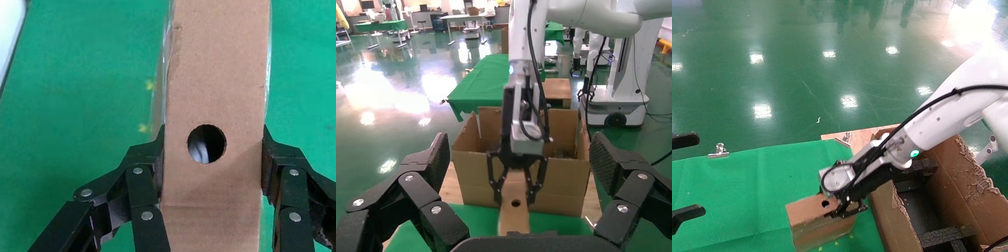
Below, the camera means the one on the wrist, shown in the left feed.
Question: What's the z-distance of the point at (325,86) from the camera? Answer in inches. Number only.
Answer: 16

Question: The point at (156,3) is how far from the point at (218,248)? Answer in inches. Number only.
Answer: 14

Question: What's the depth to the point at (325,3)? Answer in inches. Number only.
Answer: 16

